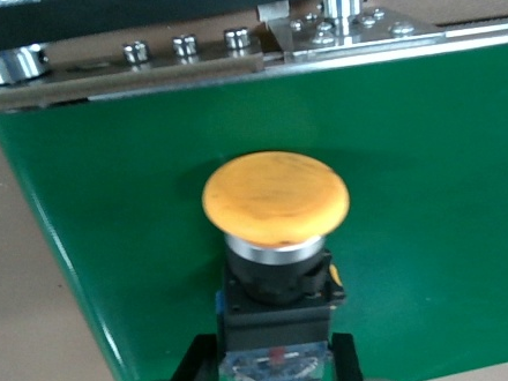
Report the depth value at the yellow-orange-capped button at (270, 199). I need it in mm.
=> roughly 116 mm
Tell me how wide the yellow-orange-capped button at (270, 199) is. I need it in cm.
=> roughly 3.9 cm
